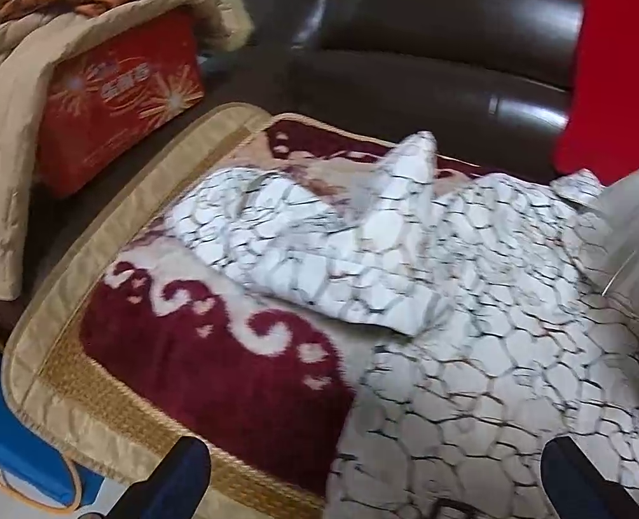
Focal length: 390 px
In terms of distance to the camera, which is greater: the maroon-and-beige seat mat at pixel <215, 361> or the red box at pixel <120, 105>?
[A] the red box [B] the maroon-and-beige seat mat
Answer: [A]
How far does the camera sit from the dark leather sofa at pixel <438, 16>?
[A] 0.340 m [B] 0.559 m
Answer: [B]
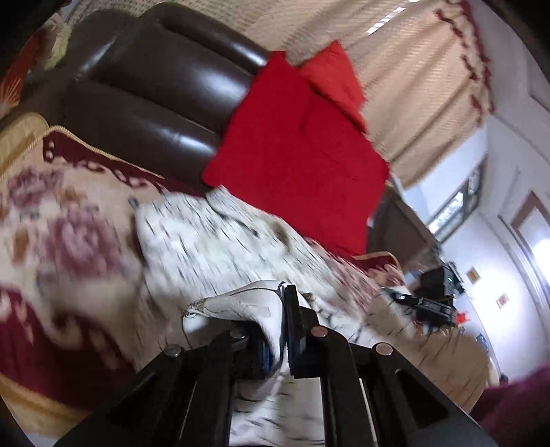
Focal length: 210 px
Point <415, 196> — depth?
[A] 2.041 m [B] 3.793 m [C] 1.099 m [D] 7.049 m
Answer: [A]
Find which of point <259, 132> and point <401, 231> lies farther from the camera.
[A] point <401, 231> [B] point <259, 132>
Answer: [A]
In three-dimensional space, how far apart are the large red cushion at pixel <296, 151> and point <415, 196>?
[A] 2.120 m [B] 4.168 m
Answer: [A]
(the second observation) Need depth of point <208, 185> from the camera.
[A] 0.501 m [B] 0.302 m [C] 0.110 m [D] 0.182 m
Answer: [A]
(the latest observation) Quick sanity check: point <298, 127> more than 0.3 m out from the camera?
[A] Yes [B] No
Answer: [A]
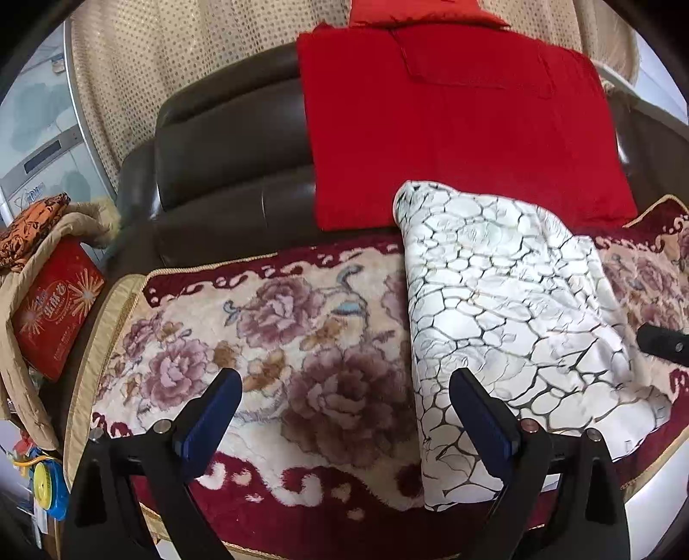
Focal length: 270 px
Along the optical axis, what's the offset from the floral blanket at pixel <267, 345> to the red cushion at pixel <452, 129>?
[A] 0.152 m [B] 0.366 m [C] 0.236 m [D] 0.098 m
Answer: [D]
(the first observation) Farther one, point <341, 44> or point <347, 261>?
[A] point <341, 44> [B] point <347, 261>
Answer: [A]
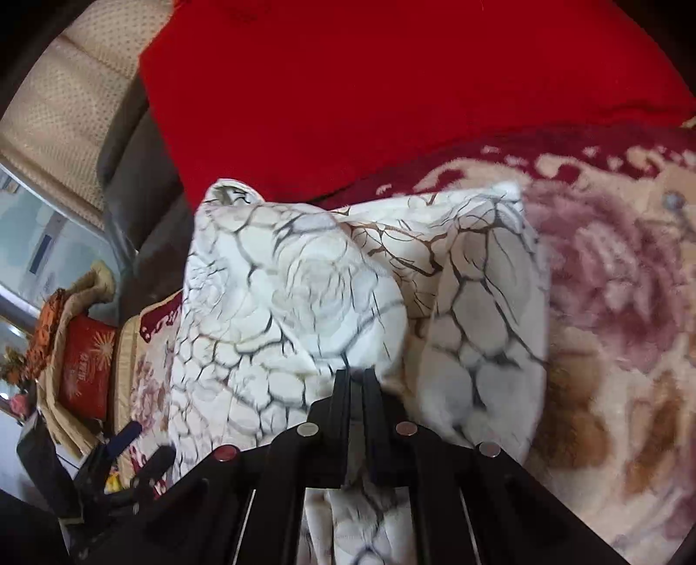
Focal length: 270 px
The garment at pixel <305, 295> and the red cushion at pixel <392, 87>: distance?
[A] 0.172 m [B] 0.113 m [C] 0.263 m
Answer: [C]
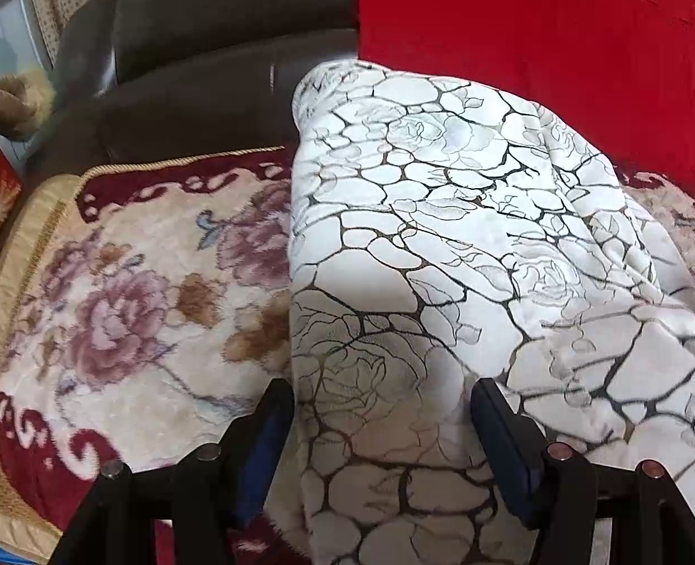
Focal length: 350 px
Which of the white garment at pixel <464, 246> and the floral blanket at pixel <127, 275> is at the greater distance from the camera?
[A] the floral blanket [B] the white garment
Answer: [A]
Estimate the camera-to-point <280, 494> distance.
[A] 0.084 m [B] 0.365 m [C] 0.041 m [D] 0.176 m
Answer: [D]
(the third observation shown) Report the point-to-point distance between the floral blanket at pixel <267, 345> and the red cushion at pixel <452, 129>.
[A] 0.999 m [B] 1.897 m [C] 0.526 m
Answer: [C]
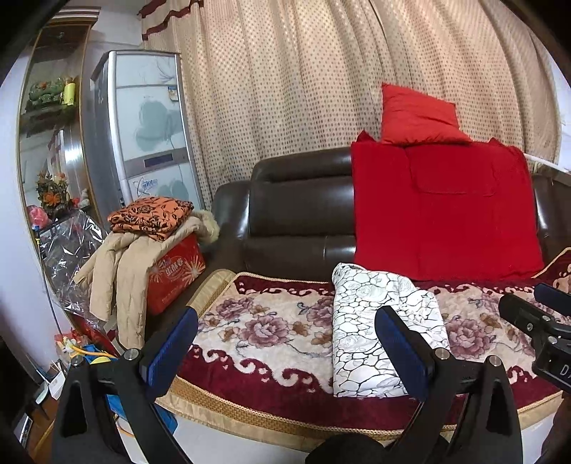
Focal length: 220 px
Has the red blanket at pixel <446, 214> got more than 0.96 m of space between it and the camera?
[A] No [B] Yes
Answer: [A]
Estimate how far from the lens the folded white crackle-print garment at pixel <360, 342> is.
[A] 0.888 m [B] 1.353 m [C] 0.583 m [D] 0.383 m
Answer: [D]
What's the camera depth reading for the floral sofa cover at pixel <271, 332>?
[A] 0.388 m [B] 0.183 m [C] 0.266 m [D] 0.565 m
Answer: [D]
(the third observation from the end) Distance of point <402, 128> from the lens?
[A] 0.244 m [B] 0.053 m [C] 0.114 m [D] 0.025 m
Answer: [A]
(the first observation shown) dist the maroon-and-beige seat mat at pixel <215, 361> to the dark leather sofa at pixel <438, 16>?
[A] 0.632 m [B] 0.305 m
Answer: [A]
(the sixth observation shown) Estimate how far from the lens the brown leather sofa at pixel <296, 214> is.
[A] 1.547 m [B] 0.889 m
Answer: [B]
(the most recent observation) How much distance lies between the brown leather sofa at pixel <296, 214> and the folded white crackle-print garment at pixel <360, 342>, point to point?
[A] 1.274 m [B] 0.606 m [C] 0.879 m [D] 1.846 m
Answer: [B]
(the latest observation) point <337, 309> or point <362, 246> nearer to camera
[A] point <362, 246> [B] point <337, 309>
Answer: [B]
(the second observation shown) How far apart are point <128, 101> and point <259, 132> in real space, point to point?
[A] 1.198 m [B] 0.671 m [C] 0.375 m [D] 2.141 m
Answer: [C]
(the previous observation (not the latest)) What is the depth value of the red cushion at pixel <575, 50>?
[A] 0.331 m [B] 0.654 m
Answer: [A]
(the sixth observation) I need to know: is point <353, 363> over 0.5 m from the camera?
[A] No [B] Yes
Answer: [A]
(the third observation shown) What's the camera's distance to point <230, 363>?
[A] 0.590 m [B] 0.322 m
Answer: [B]
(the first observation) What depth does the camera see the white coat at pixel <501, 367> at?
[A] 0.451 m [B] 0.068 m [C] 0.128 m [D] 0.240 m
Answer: [D]
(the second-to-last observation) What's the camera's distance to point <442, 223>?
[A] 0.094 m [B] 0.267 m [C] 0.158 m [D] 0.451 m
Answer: [C]
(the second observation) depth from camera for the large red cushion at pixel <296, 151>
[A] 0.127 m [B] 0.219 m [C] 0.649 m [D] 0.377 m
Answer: [C]
